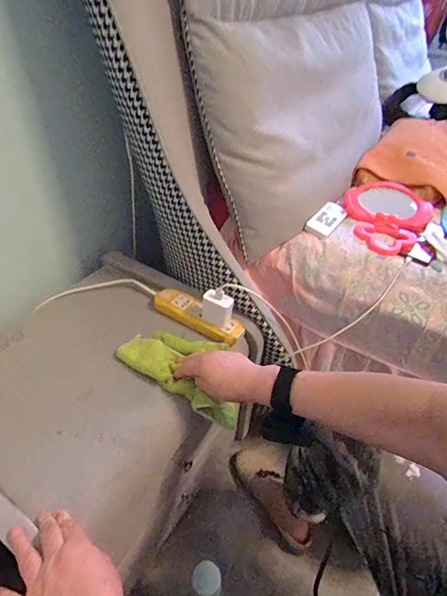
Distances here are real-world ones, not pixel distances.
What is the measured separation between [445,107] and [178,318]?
131.7 cm

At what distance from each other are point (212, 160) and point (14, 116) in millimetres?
334

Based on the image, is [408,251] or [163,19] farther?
[408,251]

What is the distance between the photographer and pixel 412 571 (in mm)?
449

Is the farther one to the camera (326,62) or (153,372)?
(326,62)

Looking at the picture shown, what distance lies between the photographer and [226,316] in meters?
0.662

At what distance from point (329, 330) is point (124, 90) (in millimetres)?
573

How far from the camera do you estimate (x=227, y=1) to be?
0.599 metres

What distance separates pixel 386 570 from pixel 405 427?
9.05 inches

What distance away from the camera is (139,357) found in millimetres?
610

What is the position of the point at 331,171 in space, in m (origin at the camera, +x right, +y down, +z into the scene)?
(0.271, -0.319, 0.936)

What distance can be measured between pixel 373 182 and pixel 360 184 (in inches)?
1.59

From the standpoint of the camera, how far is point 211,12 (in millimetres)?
584

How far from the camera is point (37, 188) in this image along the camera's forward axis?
69.0 centimetres

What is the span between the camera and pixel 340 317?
2.473 ft

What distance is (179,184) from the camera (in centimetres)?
60.4

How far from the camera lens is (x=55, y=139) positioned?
660 millimetres

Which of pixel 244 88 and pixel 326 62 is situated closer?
pixel 244 88

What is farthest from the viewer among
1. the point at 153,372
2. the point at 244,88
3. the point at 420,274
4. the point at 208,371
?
the point at 420,274

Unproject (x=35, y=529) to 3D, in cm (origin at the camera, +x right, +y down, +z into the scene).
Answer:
(-21.5, 26.5, 42.6)

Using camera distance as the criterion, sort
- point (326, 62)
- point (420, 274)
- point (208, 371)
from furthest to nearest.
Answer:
1. point (326, 62)
2. point (420, 274)
3. point (208, 371)

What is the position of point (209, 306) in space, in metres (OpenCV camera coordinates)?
(-0.025, 0.015, 0.669)

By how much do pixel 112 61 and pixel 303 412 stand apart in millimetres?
534
